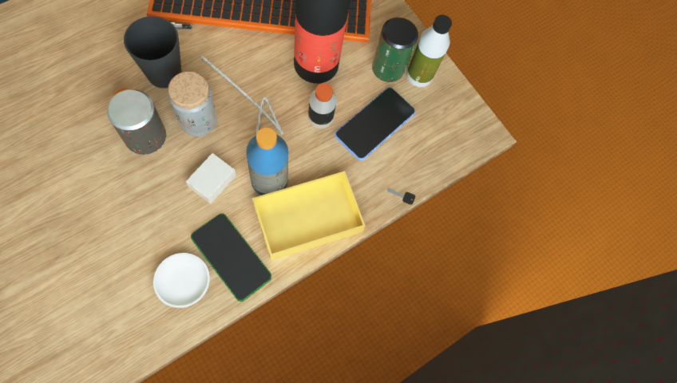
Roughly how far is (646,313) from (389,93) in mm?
569

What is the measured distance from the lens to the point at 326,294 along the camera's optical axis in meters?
1.785

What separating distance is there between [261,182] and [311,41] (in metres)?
0.255

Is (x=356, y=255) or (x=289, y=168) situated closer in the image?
(x=289, y=168)

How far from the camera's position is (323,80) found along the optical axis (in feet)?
3.444

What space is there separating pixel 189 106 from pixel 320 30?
0.810 ft

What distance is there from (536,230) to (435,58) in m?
1.144

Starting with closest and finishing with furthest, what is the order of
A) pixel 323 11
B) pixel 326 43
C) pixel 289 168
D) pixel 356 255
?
pixel 323 11 < pixel 326 43 < pixel 289 168 < pixel 356 255

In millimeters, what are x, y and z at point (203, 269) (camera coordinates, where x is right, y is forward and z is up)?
(-224, 906, -129)

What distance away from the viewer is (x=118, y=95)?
0.890m

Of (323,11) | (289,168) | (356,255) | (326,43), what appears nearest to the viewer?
(323,11)

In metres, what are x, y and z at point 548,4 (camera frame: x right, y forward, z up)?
(0.869, 2.263, 0.774)

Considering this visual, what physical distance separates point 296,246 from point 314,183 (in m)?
0.120

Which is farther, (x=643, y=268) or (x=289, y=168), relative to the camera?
(x=643, y=268)

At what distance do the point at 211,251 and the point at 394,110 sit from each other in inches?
16.85

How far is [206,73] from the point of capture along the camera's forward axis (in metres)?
1.042

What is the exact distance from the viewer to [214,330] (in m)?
0.890

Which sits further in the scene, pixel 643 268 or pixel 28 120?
pixel 643 268

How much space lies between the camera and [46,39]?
1033 mm

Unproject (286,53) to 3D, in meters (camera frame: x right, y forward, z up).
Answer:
(-0.102, 1.073, 0.271)

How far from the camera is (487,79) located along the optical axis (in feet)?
6.939

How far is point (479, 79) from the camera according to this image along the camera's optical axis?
2112mm

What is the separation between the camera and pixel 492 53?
2.156 m
